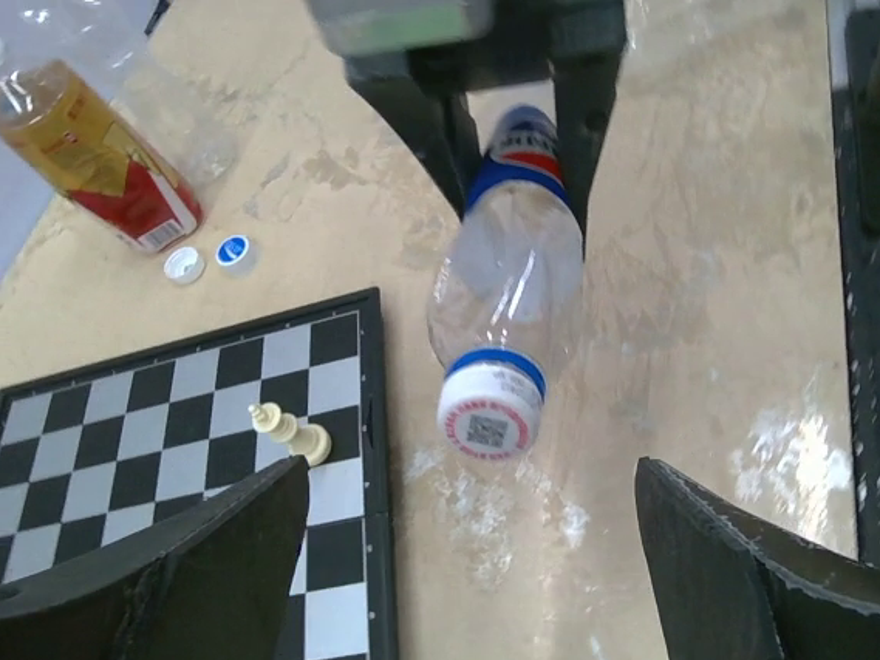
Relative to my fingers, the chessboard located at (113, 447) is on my left.
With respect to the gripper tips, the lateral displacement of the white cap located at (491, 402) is 0.5 centimeters to the right.
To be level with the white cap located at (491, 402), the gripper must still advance 2.4 centimeters.
